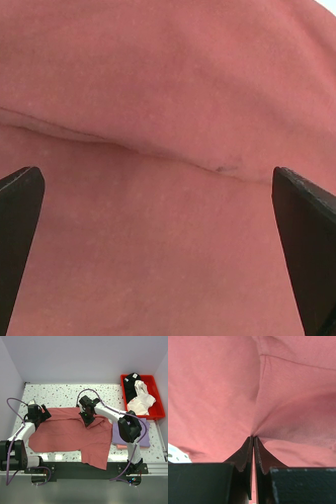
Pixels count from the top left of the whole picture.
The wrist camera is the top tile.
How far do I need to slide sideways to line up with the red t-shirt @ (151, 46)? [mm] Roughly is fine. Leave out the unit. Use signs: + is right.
-6
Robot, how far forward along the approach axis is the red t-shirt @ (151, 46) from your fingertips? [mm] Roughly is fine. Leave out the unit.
90
